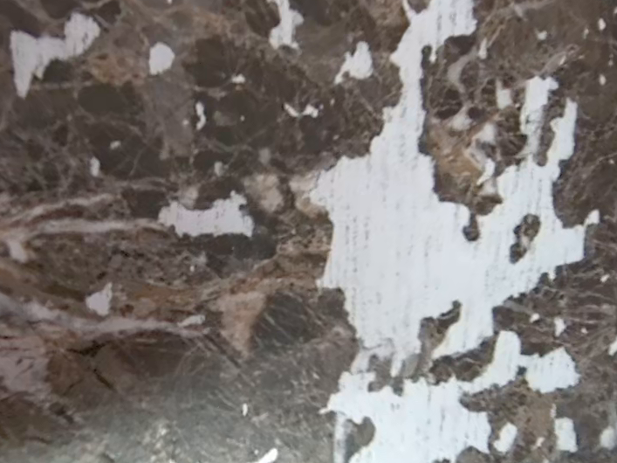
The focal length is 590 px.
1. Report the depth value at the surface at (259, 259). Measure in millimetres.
145
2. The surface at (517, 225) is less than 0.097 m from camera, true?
no
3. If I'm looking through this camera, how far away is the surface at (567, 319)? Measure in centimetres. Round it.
20
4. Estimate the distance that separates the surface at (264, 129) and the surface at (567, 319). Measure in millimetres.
118
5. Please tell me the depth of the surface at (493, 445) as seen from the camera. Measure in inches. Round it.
7
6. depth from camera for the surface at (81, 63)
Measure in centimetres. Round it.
12
